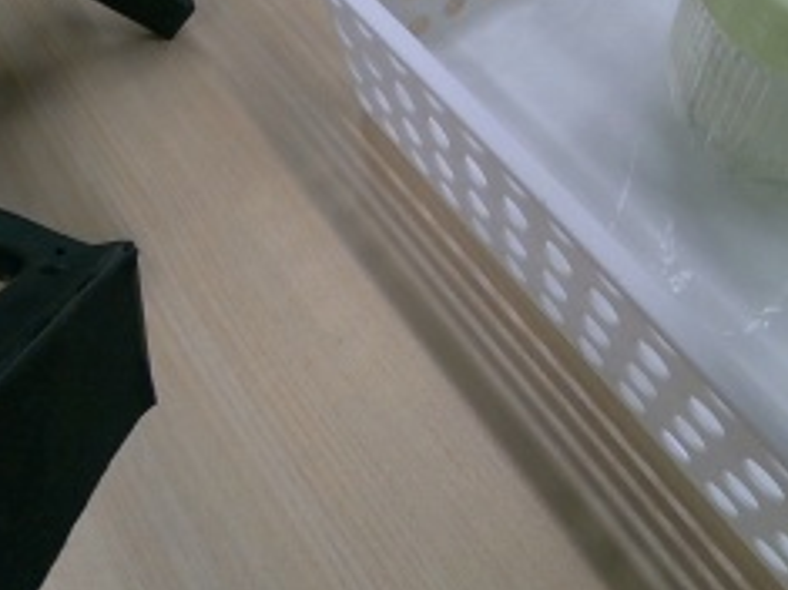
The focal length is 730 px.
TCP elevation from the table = 86 millimetres.
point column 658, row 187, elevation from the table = 0 millimetres.
